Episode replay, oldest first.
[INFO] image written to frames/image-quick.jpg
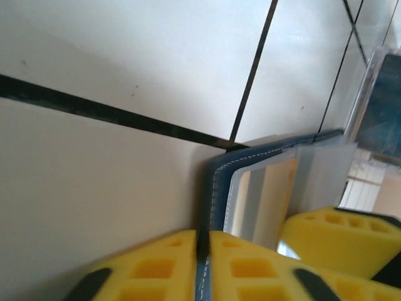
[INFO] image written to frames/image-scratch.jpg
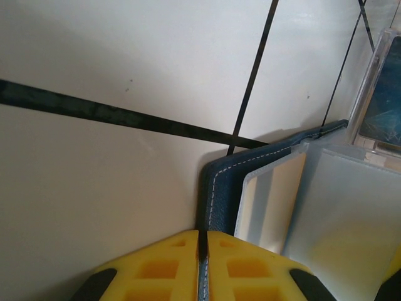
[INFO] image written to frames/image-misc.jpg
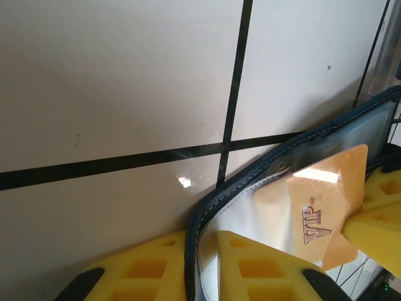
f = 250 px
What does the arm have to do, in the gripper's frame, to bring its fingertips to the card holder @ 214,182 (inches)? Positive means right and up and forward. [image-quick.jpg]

0, 1, 0

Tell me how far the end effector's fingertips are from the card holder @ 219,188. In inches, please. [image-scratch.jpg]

1

